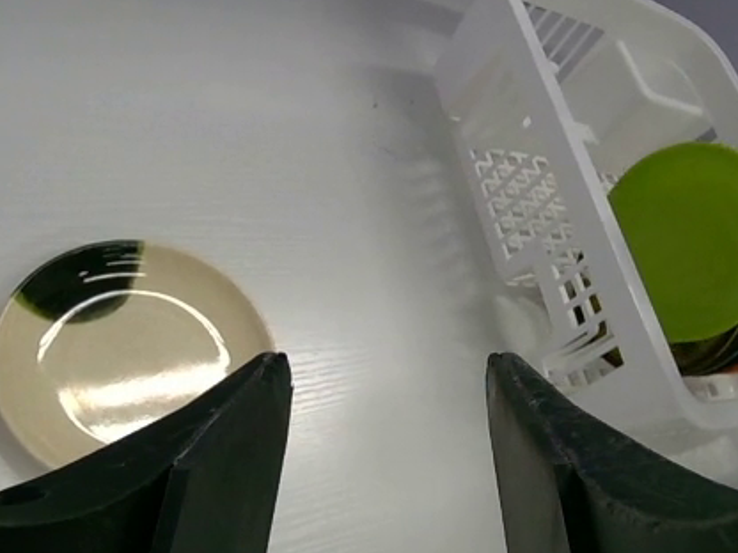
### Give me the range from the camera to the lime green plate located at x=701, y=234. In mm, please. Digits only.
493

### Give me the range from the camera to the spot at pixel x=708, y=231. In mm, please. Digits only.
490

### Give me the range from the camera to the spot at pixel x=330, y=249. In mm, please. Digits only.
504

